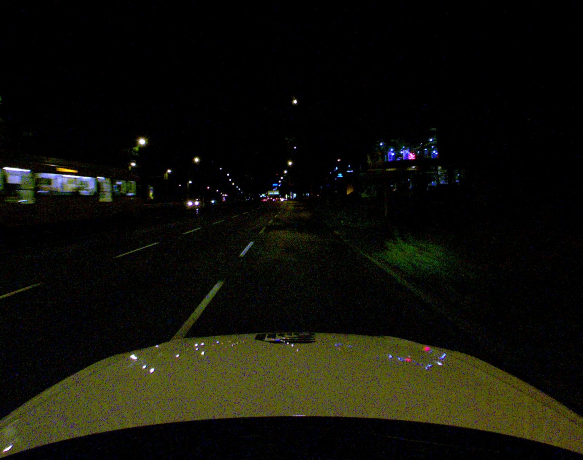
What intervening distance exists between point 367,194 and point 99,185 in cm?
3904

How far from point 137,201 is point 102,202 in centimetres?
511

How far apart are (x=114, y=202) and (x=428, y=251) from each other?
22479mm

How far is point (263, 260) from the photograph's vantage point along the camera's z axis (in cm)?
895

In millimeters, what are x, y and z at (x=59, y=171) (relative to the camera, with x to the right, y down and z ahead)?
(-11990, -2960, 18555)

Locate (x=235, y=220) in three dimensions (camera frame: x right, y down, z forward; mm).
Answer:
(-3690, -650, 24488)

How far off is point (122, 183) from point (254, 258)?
2266 cm

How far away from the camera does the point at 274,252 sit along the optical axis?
1022cm

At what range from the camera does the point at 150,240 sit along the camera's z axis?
43.6 feet

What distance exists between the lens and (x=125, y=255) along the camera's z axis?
33.1 ft

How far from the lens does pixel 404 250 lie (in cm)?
774

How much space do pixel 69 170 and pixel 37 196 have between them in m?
3.18

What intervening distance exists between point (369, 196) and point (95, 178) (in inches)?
1557

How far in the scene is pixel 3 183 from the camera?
14.9 metres

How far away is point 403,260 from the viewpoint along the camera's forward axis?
7.36 metres

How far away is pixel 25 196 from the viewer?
16.2m

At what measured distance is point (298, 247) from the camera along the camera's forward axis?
11.4 meters

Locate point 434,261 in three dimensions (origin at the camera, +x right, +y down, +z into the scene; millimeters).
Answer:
(2367, 501, 6256)
